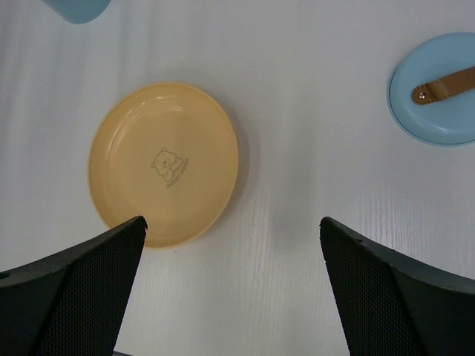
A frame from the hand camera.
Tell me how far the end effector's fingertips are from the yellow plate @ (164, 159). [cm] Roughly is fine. 24 centimetres.
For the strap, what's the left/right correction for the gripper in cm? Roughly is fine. About 20 centimetres to the right.
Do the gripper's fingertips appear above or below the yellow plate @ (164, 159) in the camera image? The gripper's fingertips appear below the yellow plate @ (164, 159) in the camera image.
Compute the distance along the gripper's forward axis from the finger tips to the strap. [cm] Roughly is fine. Around 15 centimetres forward.
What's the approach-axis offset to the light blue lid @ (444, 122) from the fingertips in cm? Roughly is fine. Something like 13 centimetres.
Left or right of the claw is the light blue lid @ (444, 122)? The light blue lid @ (444, 122)? right.
